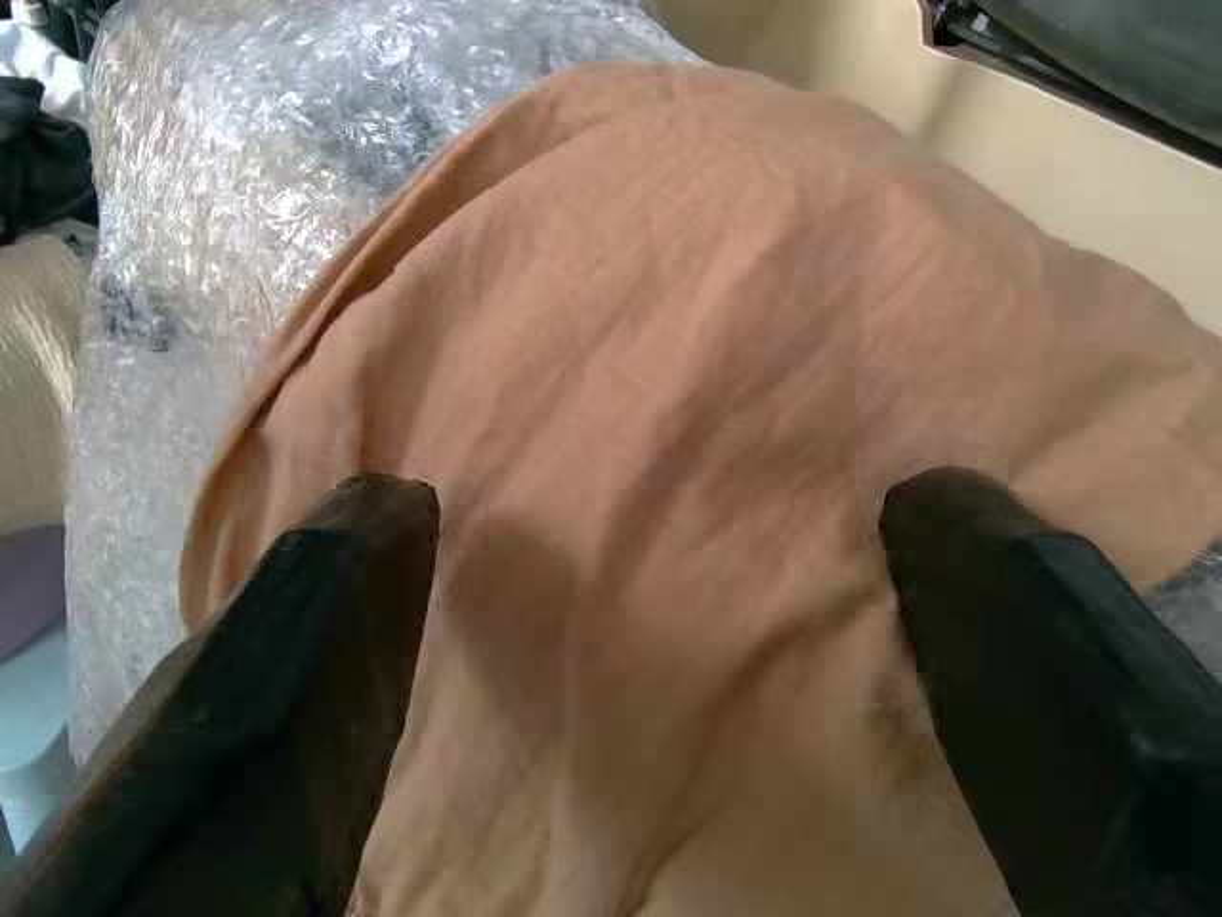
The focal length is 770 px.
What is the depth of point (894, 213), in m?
0.106
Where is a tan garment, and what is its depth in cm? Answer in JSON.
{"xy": [684, 306], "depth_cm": 10.4}
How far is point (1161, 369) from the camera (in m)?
0.110
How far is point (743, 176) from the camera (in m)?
0.107
